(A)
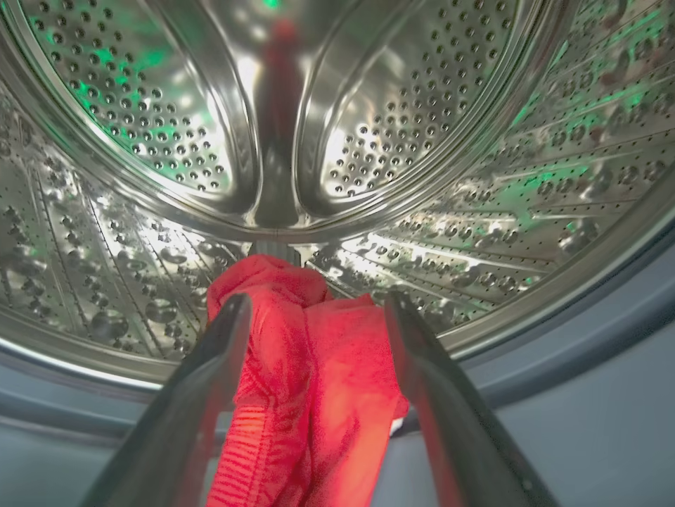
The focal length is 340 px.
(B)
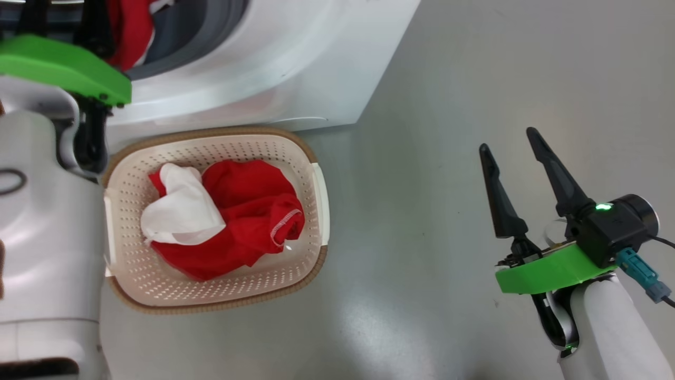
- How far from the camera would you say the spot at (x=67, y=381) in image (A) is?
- 5.4 inches
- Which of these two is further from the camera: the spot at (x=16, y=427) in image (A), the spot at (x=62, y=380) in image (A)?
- The spot at (x=62, y=380) in image (A)
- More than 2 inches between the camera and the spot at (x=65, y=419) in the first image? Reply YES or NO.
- YES
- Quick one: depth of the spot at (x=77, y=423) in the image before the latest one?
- 5.0 inches
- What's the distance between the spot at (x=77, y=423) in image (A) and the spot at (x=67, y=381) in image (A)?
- 0.8 inches
